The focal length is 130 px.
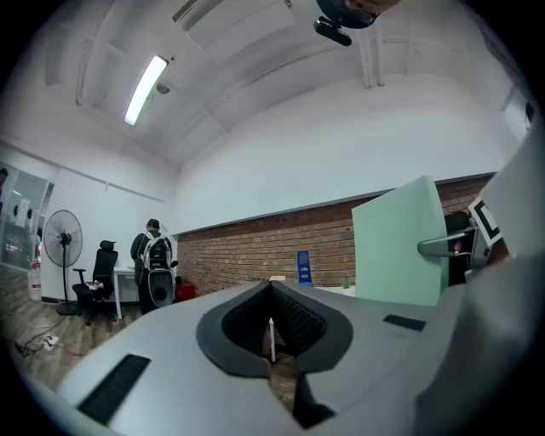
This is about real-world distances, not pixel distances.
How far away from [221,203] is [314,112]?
60.82 inches

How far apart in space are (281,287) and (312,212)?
1.110 metres

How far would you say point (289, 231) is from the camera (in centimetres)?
122.1

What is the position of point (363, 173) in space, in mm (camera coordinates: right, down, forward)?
(699, -346, 833)

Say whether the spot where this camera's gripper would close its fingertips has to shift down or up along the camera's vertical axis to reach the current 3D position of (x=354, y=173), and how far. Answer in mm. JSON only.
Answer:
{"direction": "up", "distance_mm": 405}

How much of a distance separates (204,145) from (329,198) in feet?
7.947

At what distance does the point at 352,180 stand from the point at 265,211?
2.644ft

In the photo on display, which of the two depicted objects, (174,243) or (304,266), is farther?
(174,243)

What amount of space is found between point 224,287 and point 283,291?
176.3cm

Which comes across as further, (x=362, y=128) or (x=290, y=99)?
(x=290, y=99)

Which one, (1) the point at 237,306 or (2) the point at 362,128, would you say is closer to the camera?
(1) the point at 237,306

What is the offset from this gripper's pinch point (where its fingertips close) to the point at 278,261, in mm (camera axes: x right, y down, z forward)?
(62, 369, 1101)

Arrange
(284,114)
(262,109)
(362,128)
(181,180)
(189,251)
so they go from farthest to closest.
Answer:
(181,180) > (189,251) > (262,109) > (284,114) > (362,128)

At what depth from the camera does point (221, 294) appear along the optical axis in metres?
0.079

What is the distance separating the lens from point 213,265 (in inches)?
66.42

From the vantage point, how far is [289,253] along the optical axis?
1.177 meters

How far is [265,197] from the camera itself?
1256 millimetres

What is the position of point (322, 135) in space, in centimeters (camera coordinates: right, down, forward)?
(48.1, -78.7, 105.4)

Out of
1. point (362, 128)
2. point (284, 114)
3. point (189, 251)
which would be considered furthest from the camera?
point (189, 251)

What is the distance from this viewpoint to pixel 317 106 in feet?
3.738

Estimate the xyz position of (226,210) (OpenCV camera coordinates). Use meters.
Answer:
(-0.546, -0.095, 1.521)

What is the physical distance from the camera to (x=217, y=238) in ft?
5.696

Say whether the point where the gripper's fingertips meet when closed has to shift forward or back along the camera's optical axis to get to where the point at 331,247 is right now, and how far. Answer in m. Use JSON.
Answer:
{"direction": "forward", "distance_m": 0.887}

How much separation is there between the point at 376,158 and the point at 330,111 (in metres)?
0.740

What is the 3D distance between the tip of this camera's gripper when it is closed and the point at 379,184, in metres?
1.062

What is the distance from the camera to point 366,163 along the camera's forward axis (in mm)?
824

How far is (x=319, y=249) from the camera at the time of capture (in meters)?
1.044
